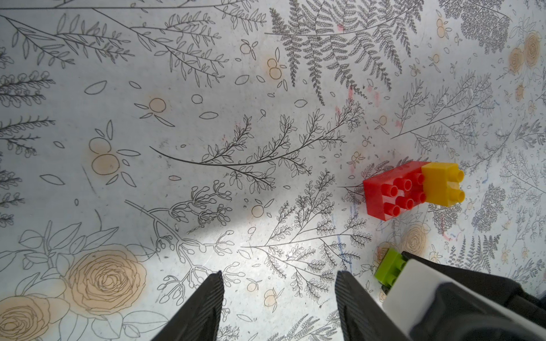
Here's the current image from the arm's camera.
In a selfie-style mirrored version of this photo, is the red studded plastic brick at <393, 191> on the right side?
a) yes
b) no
b)
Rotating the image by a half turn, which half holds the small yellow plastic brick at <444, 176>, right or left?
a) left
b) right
a)
